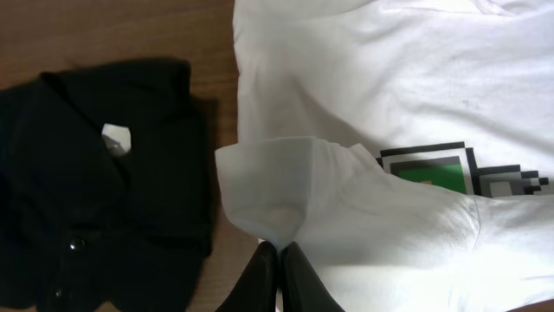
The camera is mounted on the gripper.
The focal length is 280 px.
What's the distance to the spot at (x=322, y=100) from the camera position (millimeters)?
251
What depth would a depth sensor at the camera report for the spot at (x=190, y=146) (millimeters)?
222
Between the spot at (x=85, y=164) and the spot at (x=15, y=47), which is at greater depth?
spot at (x=15, y=47)
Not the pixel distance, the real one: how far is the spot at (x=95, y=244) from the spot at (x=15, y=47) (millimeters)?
241
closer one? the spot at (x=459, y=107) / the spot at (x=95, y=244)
spot at (x=95, y=244)
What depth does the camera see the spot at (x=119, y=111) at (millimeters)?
243
